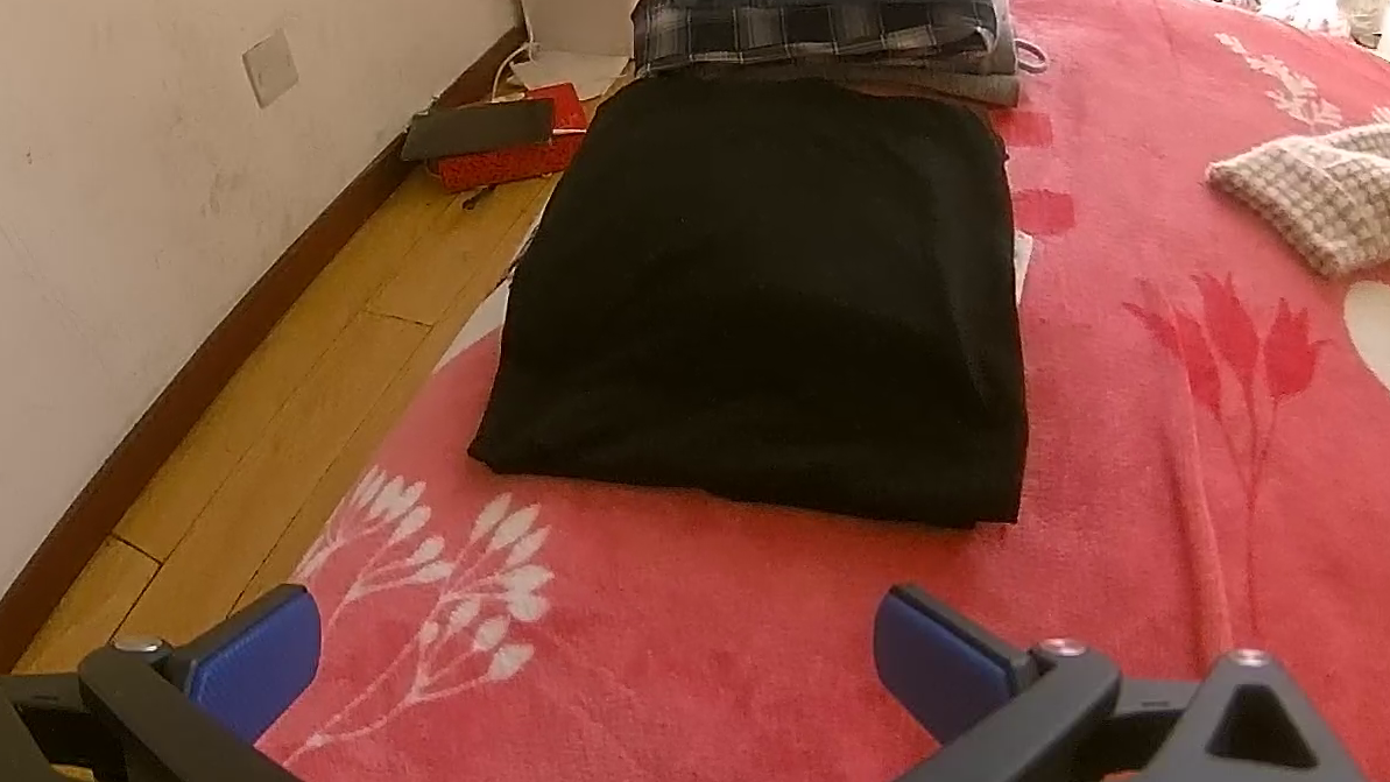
With the gripper fingers opening to 10 centimetres, is the black garment at column 767, row 284 too wide to fit between them? (Y/N)
Y
With the red box at column 515, row 163 as the destination, does the black garment at column 767, row 284 travel closer to the camera or farther from the camera?
farther
In the camera view, which way is the red box at column 515, row 163 from the black garment at column 767, row 284: left or right?
left
If the robot picked up the red box at column 515, row 163 and carried it over to the black garment at column 767, row 284, would it move up or down in the image?
down
